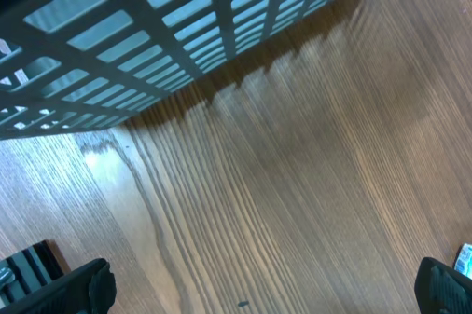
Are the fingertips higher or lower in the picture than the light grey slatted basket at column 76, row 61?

lower

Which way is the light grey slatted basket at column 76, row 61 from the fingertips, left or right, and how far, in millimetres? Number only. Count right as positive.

-85

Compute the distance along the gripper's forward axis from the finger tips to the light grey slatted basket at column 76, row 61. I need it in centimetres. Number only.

7.3

